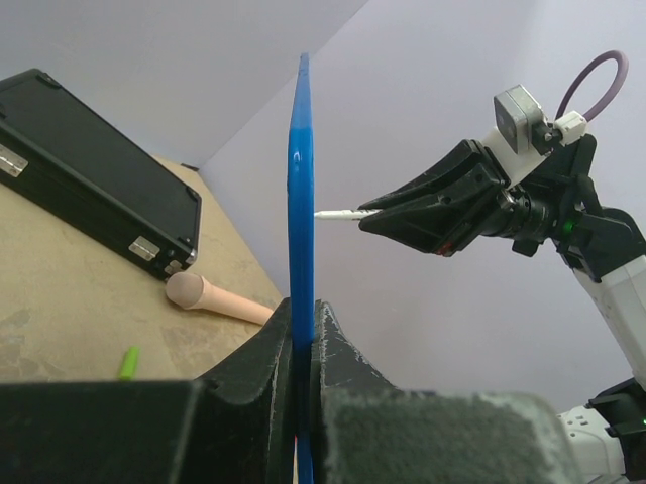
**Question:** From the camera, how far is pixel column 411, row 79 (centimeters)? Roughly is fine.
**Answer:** 86 cm

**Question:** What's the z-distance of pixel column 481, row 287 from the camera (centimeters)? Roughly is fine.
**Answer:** 77 cm

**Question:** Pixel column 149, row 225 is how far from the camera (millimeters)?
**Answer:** 501 mm

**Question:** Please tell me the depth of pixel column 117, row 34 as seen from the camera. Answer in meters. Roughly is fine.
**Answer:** 0.61 m

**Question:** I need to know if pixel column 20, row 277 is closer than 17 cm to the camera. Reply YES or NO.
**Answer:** NO

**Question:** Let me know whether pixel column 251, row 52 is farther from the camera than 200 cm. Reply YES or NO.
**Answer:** NO

